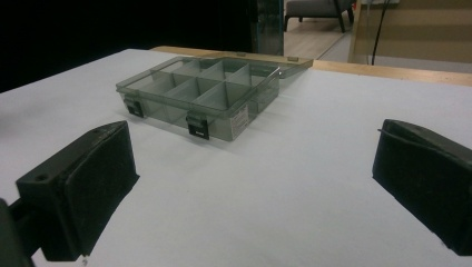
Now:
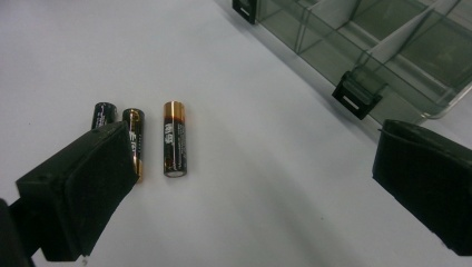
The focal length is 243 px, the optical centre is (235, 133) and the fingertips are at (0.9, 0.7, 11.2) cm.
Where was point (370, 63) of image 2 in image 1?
[193, 107]
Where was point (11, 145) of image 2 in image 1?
out of view
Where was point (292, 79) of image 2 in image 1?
[168, 135]
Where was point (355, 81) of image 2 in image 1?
[191, 118]
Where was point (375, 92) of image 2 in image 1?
[200, 119]
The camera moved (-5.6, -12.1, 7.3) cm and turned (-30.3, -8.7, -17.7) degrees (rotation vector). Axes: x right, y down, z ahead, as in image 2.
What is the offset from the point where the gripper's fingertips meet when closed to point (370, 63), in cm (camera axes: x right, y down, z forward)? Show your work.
Match in image 1: (193, 107)
Lens distortion: small
With the camera's turn undone = (193, 107) rotated by (30.3, 8.7, 17.7) degrees = (260, -52)
Disparity in y = -52 - 63 = -115 px
Pixels from centre = -52 - 133 = -185 px
Depth = (focal length * move down - pixels from centre * move ahead) / disparity = (243 * (-12.1) - (-185) * 7.3) / (-115) = (-2940.3 - (-1350.5)) / (-115) = -1589.8 / (-115) = 13.8 cm
Right of the camera = (x - centre x) * depth / focal length = (370 - 235) * 13.8 / 243 = 7.7 cm
Down from the camera = (y - centre y) * depth / focal length = (63 - 133) * 13.8 / 243 = -4.0 cm
Offset = (right, down, depth) - fingertips = (7.7, -4.0, 13.8) - (0.9, 0.7, 11.2) = (6.8, -4.7, 2.6) cm
Would closing now pinch that exact spot? no
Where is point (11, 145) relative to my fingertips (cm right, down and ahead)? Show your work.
Match in image 1: out of view, so can't triangulate
Depth by eye ~ 16.5 cm
Right of the camera ~ -15.4 cm
Down from the camera ~ 0.8 cm
Offset = (right, down, depth) - fingertips = (-15.4, 0.8, 16.5) - (0.9, 0.7, 11.2) = (-16.3, 0.1, 5.3) cm
Would closing now pinch that exact spot? no
